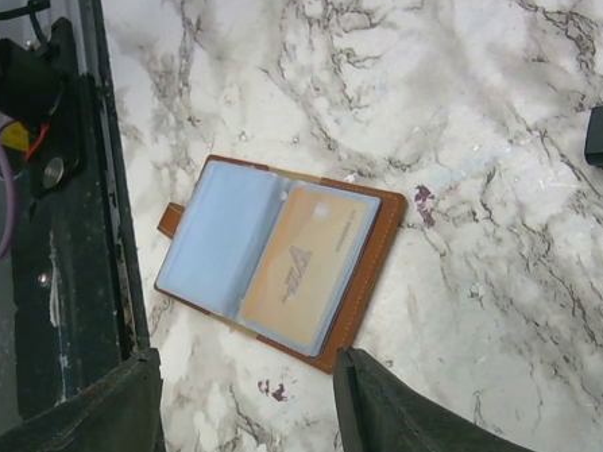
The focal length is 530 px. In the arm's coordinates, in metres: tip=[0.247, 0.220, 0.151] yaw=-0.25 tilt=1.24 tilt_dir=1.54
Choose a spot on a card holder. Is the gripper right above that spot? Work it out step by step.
Card holder: pixel (366, 282)
Spot straight below the gripper: (411, 403)
Offset right in the picture ≈ -0.016 m
Offset up in the picture ≈ 0.064 m
Picture right, in the arm's axes = (cos(yaw), sin(yaw)) = (cos(-0.25), sin(-0.25)) = (0.969, -0.247)
Picture up, in the arm's axes = (-sin(yaw), cos(yaw)) = (0.247, 0.969)
Move = offset right × picture right + offset up × picture up = -0.016 × (0.969, -0.247) + 0.064 × (0.247, 0.969) = (0.000, 0.066) m
New position = tip + move = (0.247, 0.220) + (0.000, 0.066) = (0.247, 0.286) m
Distance to move = √(0.000² + 0.066²) = 0.066 m
Lined up (within 0.02 m)? 0.066 ≥ 0.02, so no
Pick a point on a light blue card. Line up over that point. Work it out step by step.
Light blue card: pixel (220, 242)
Spot straight below the gripper: (411, 403)
Offset right in the picture ≈ -0.110 m
Offset up in the picture ≈ 0.108 m
Picture right, in the arm's axes = (cos(yaw), sin(yaw)) = (cos(-0.25), sin(-0.25)) = (0.969, -0.247)
Picture up, in the arm's axes = (-sin(yaw), cos(yaw)) = (0.247, 0.969)
Move = offset right × picture right + offset up × picture up = -0.110 × (0.969, -0.247) + 0.108 × (0.247, 0.969) = (-0.080, 0.132) m
New position = tip + move = (0.247, 0.220) + (-0.080, 0.132) = (0.167, 0.352) m
Distance to move = √((-0.080)² + 0.132²) = 0.154 m
Lined up already (within 0.02 m)? 0.154 ≥ 0.02, so no
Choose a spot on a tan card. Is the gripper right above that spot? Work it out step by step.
Tan card: pixel (308, 265)
Spot straight below the gripper: (411, 403)
Offset right in the picture ≈ -0.048 m
Offset up in the picture ≈ 0.081 m
Picture right, in the arm's axes = (cos(yaw), sin(yaw)) = (cos(-0.25), sin(-0.25)) = (0.969, -0.247)
Picture up, in the arm's axes = (-sin(yaw), cos(yaw)) = (0.247, 0.969)
Move = offset right × picture right + offset up × picture up = -0.048 × (0.969, -0.247) + 0.081 × (0.247, 0.969) = (-0.027, 0.090) m
New position = tip + move = (0.247, 0.220) + (-0.027, 0.090) = (0.220, 0.310) m
Distance to move = √((-0.027)² + 0.090²) = 0.094 m
Lined up (within 0.02 m)? 0.094 ≥ 0.02, so no
